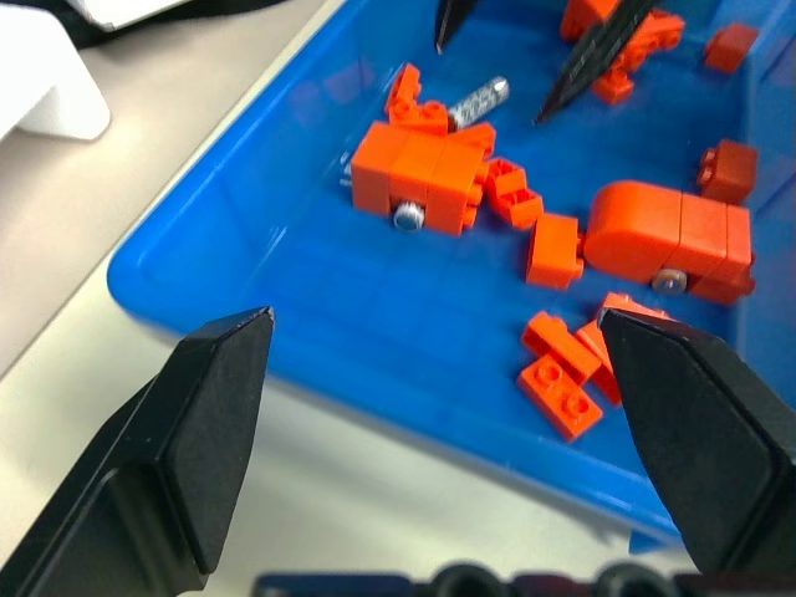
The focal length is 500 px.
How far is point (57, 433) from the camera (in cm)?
18.2
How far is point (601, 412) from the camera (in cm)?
17.4
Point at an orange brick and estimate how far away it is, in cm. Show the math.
Location: (570, 411)
Edges: (530, 367), (587, 429)
Span in pixels = √((587 - 530)² + (429 - 367)²) = 84 px
Physical span ≈ 2.9 cm
Distance from the camera = focal length · physical span / span in pixels = 500 · 2.9 / 84 = 17.3 cm
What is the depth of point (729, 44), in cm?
29.4
